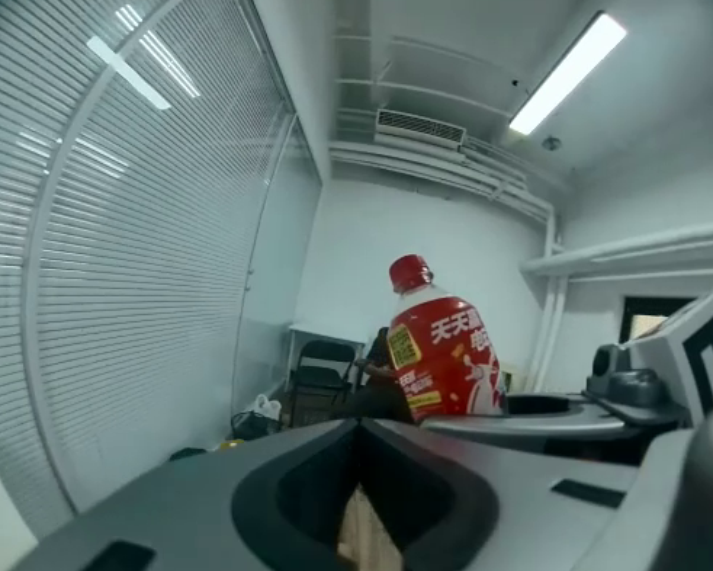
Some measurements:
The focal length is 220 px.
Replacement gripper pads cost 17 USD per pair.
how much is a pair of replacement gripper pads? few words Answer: 17 USD
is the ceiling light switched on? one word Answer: Yes
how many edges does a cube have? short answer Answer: 12 edges
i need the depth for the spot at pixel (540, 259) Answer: roughly 2.05m
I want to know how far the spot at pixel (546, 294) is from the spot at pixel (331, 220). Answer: roughly 2.88m
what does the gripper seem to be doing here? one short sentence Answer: It seems to be approaching a drink bottle, maybe to pick it up.
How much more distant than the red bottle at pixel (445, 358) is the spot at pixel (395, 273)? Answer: roughly 0.05m
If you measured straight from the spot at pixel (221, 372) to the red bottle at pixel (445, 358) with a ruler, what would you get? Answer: roughly 1.31m
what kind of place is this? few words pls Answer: Indoor room with white walls
